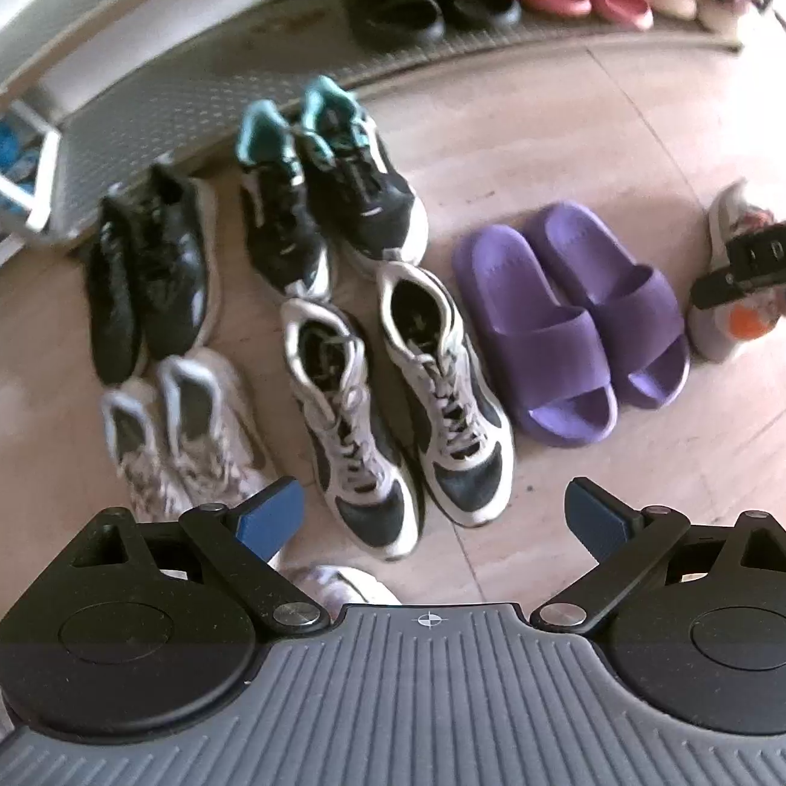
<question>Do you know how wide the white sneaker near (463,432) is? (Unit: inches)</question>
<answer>~2.9 inches</answer>
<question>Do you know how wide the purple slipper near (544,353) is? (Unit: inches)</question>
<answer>~4.3 inches</answer>
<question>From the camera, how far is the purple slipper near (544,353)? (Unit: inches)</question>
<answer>~15.9 inches</answer>
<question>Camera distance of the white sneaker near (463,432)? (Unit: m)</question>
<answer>~0.396 meters</answer>
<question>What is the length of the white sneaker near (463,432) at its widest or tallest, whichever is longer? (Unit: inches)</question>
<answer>~9.3 inches</answer>
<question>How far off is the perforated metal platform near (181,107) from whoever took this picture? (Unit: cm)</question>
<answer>~48.0 centimeters</answer>
